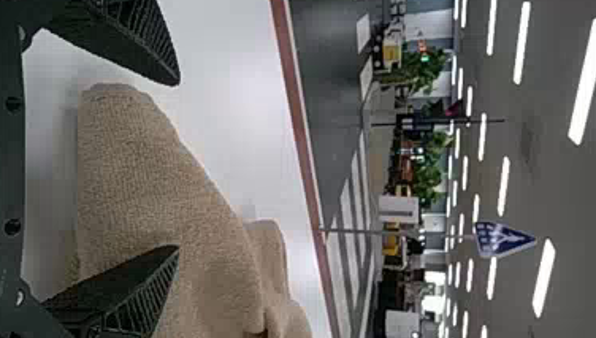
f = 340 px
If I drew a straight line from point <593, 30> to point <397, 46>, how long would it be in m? 5.2 m
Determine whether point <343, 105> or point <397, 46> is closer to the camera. Point <343, 105>
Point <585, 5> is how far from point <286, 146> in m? 4.4 m
